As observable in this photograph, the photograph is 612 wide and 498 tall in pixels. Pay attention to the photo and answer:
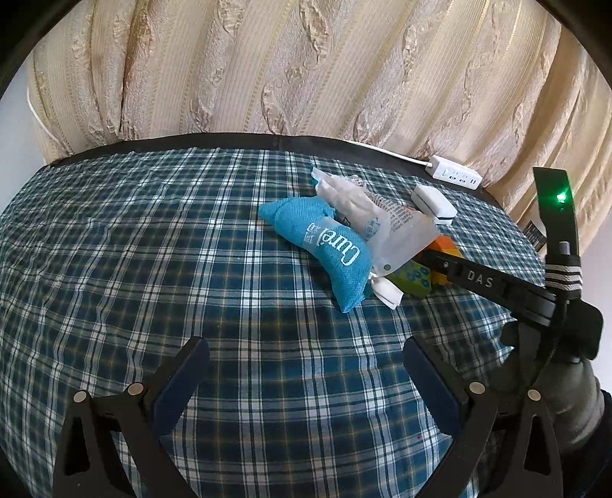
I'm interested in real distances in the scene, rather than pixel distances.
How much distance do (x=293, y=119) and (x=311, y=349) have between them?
14.97 inches

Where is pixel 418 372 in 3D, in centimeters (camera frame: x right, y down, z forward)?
(4.7, 4.4, 8.6)

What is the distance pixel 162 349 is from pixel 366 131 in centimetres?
45.2

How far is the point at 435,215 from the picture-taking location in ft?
0.908

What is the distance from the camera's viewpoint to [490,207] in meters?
0.433

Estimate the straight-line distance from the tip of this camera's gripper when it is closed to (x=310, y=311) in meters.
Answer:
0.037

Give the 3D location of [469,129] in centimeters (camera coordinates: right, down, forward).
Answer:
(36.3, -31.4, 36.7)

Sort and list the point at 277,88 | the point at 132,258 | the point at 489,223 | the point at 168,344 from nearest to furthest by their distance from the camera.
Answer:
1. the point at 168,344
2. the point at 132,258
3. the point at 277,88
4. the point at 489,223

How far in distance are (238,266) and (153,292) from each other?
2.79 inches

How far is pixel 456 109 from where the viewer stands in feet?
1.085

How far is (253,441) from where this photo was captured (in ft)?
0.339

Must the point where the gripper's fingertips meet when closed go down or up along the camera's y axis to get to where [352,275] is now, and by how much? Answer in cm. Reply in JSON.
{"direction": "up", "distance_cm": 3.1}

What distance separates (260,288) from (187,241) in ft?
0.268

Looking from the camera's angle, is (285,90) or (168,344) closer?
(168,344)

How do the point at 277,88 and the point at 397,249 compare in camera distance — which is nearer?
the point at 397,249

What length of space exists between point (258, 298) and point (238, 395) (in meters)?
0.070

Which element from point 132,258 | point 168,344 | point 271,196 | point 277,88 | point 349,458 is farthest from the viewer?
point 277,88

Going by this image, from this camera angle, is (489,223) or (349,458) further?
(489,223)

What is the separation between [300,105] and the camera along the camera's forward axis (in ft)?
1.095

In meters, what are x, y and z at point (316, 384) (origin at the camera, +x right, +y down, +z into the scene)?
(0.005, 0.070, 0.133)

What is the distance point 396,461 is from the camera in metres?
0.104

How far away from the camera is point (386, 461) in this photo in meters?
0.104

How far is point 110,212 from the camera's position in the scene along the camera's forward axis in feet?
0.622

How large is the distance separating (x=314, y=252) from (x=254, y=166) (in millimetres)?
188

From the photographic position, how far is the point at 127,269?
0.505ft

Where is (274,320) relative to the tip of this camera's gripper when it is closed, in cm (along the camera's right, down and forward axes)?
(-2.2, 0.0, 2.7)

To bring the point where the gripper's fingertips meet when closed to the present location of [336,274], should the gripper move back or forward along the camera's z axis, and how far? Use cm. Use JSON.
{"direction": "forward", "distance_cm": 2.8}
